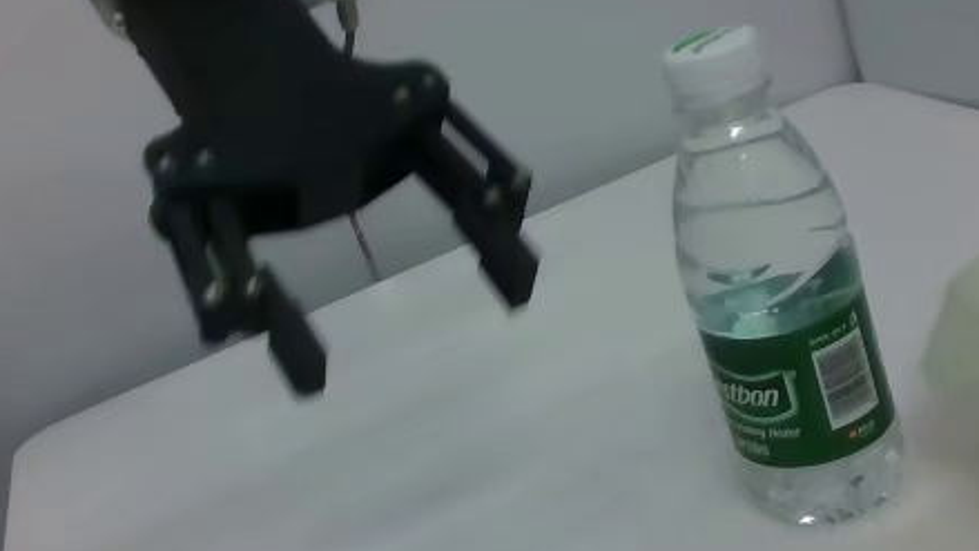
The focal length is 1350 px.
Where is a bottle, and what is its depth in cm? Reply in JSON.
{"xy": [768, 259], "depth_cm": 44.9}
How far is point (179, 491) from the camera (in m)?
0.690
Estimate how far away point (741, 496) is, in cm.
52.3
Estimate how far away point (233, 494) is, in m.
0.668
